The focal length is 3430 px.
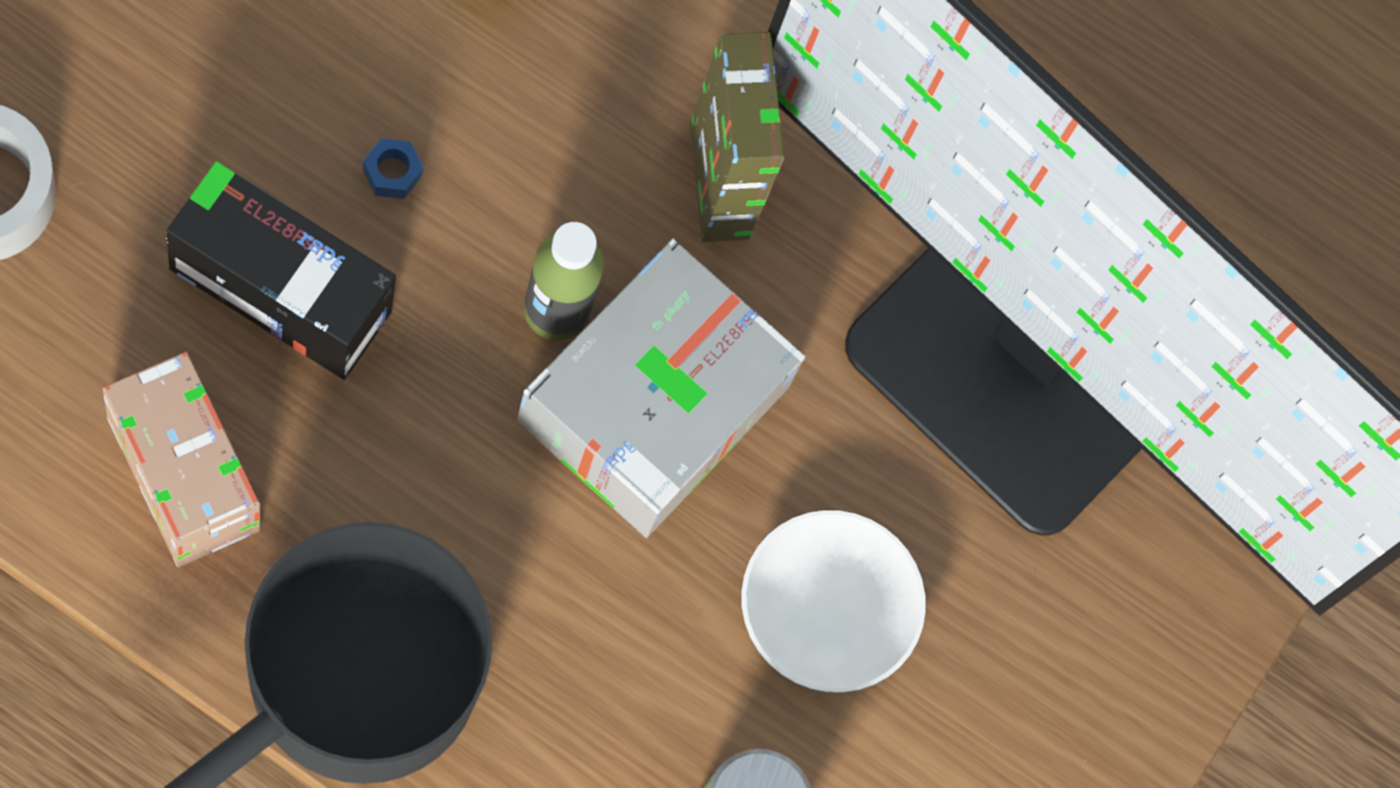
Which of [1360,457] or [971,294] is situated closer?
[1360,457]

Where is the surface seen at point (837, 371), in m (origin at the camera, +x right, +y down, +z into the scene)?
(0.103, -0.017, 2.558)

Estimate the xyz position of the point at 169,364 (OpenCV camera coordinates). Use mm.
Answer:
(-373, -21, 2412)

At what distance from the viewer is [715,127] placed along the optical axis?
2.47m

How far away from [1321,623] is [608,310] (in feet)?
3.49

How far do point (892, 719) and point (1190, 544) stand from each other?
266 mm

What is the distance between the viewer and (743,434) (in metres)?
2.53

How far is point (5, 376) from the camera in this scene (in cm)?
248.0

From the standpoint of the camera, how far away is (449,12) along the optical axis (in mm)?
2600

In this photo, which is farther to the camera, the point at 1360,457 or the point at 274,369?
the point at 274,369

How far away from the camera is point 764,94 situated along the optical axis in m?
2.42

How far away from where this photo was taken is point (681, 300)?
8.109 feet

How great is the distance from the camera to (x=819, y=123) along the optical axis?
2.49 metres

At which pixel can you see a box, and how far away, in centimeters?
(182, 459), 239.4 centimeters

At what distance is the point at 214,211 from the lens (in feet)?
8.00

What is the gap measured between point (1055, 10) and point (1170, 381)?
41.9 cm

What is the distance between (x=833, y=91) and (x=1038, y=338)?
0.23 m
